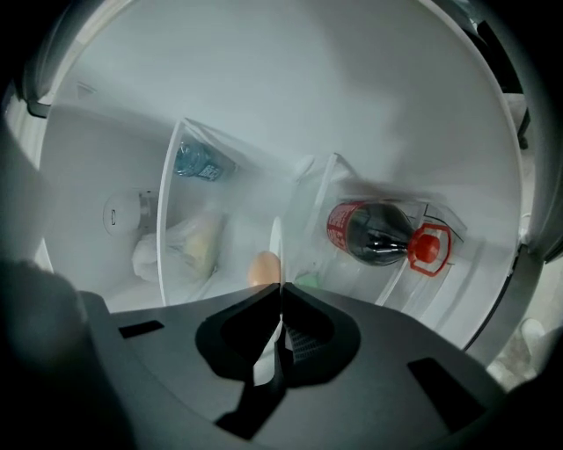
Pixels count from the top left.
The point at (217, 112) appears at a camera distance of 11 centimetres.
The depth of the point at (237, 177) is 39 centimetres.
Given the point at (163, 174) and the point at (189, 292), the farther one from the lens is the point at (189, 292).
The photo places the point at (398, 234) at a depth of 13 centimetres.
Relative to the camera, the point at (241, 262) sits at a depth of 45 centimetres.
